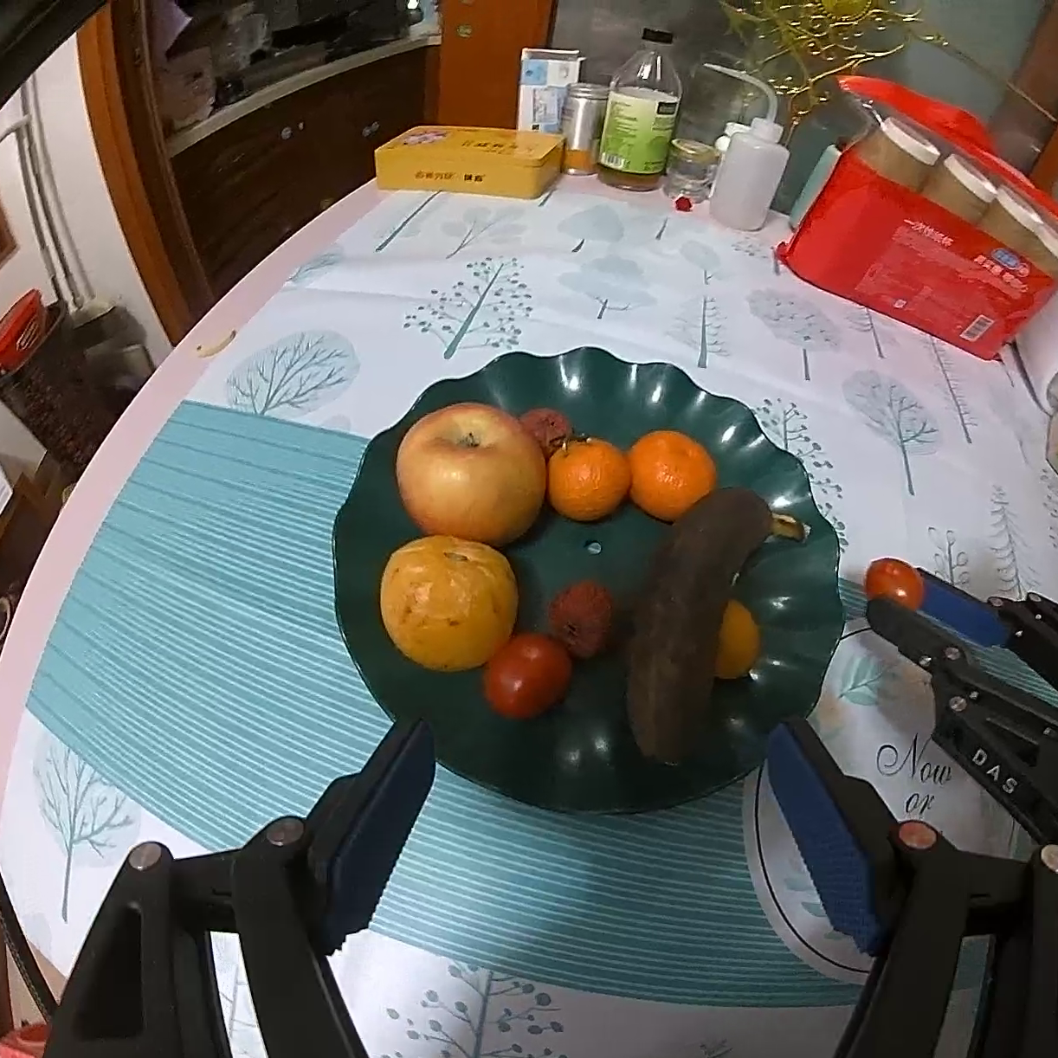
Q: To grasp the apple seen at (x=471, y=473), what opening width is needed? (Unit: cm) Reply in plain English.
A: Width-wise, the apple seen at (x=471, y=473) comes in at 6.4 cm.
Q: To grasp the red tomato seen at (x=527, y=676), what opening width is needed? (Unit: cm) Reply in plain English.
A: Width-wise, the red tomato seen at (x=527, y=676) comes in at 3.6 cm.
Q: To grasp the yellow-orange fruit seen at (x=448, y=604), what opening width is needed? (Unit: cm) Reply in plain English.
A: Width-wise, the yellow-orange fruit seen at (x=448, y=604) comes in at 5.3 cm.
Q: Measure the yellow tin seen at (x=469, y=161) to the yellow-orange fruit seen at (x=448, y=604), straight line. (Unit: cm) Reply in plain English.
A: The Euclidean distance from the yellow tin seen at (x=469, y=161) to the yellow-orange fruit seen at (x=448, y=604) measures 47.1 cm.
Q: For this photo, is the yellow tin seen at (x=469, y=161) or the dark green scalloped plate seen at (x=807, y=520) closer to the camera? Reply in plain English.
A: Of the dark green scalloped plate seen at (x=807, y=520) and the yellow tin seen at (x=469, y=161), the one nearer the lens is the dark green scalloped plate.
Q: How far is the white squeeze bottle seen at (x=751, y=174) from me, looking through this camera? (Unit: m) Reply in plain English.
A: The camera sees the white squeeze bottle seen at (x=751, y=174) at a depth of 0.394 m.
